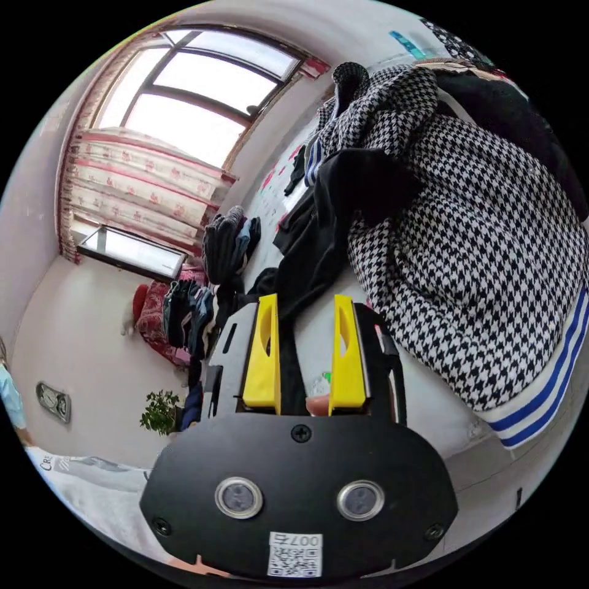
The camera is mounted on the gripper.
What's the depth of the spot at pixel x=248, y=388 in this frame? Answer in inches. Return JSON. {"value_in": 2.5}
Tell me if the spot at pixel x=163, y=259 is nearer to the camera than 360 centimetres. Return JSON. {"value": true}
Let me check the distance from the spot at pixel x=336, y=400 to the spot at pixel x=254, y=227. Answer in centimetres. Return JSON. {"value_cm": 86.1}
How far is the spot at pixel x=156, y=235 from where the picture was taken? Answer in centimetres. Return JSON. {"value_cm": 149.5}
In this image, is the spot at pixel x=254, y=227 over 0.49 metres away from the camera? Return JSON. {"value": true}
